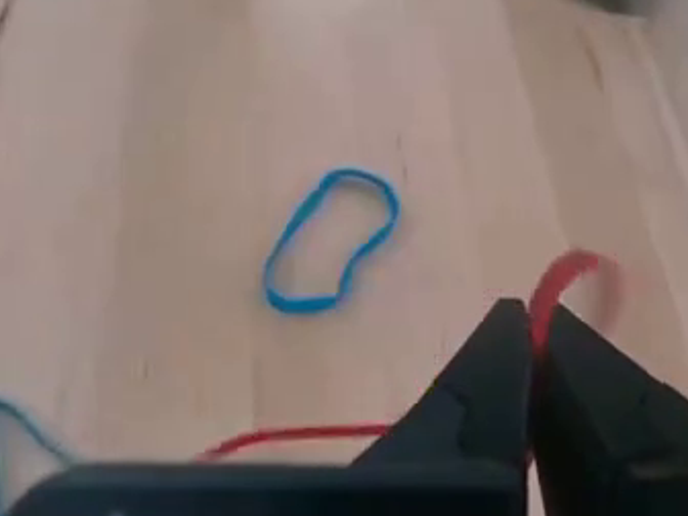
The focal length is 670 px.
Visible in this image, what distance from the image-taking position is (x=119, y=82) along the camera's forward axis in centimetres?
28.6

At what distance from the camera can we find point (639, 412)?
0.220 feet

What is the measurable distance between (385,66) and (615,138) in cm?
12.8

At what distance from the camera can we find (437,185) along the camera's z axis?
0.296 m

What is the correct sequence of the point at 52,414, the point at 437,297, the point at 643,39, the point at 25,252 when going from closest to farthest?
the point at 52,414, the point at 25,252, the point at 437,297, the point at 643,39

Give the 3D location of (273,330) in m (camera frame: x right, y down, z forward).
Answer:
(-0.024, 0.026, 0.249)

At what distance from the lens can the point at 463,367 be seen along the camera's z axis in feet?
0.266

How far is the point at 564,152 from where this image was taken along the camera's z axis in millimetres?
324

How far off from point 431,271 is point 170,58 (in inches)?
5.71

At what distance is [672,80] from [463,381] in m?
0.370

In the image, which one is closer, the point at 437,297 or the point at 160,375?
the point at 160,375

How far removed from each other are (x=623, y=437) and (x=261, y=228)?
0.707 feet

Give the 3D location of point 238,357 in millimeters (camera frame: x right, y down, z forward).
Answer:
(-35, 34, 242)

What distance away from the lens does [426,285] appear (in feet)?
0.889

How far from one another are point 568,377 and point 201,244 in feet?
0.657

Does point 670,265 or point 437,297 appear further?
point 670,265

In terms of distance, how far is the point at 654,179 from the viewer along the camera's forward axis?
1.080ft

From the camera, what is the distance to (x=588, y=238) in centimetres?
30.1

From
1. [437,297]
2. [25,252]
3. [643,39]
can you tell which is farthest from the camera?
[643,39]

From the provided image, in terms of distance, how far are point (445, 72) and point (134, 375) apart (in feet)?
0.669

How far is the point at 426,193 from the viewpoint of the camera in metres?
0.293

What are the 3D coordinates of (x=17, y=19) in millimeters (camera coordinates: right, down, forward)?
(-132, -98, 290)
